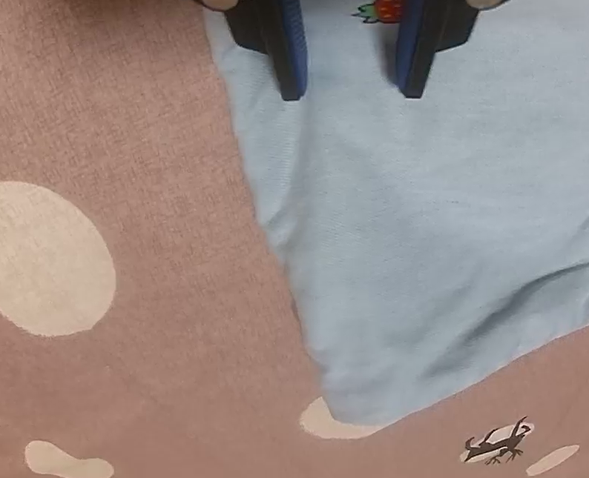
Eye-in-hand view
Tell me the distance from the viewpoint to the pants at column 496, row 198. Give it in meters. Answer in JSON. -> {"answer_m": 0.141}
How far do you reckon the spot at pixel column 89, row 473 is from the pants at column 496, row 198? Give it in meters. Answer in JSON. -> {"answer_m": 0.317}
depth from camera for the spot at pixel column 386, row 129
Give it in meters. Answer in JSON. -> {"answer_m": 0.123}
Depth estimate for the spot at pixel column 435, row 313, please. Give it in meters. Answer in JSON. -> {"answer_m": 0.154}
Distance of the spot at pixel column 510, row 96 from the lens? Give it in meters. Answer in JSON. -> {"answer_m": 0.119}
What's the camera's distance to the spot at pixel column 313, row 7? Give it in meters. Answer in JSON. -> {"answer_m": 0.101}
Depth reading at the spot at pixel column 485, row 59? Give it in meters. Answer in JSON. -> {"answer_m": 0.111}
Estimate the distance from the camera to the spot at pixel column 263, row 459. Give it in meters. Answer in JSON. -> {"answer_m": 0.274}
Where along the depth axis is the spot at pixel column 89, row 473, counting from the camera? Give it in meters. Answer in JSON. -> {"answer_m": 0.276}
